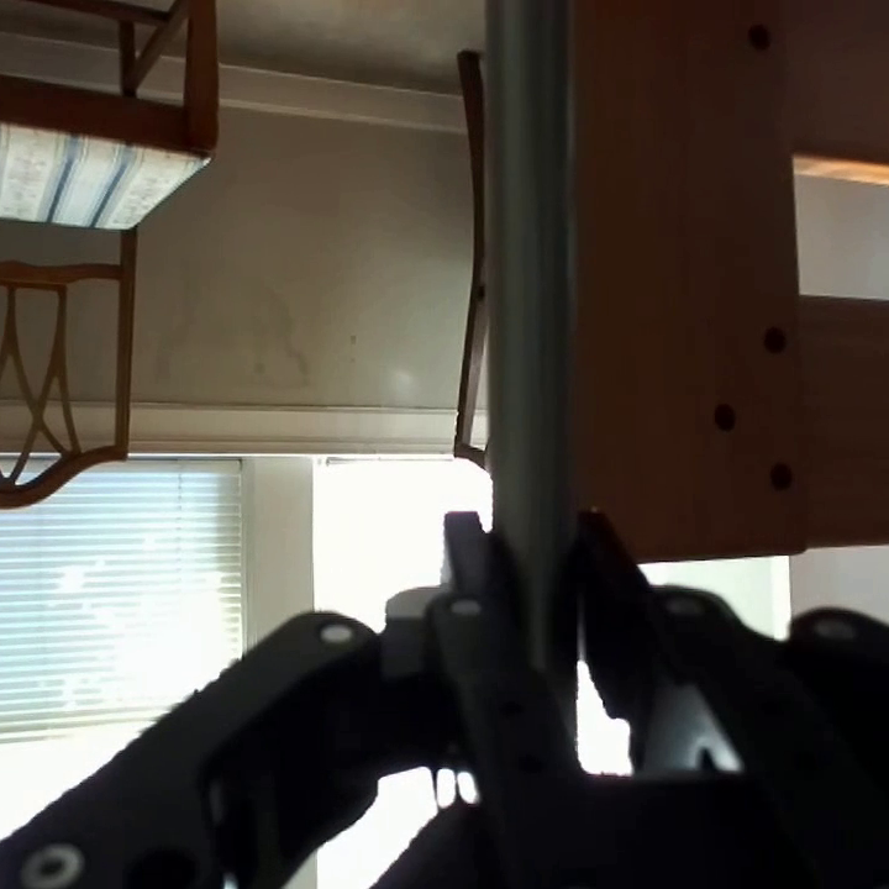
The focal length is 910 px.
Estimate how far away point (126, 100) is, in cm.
118.1
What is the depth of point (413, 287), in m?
1.829
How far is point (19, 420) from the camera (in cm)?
155.5
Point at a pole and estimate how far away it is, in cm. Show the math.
Position in the image: (532, 232)
Opposite edges: (490, 364), (570, 363)
Size in the image = √((570 - 490)² + (364 - 363)²) = 80 px
Real size ≈ 1.3 cm
Depth = focal length × real size / size in the image = 910 × 1.3 / 80 = 14.8 cm
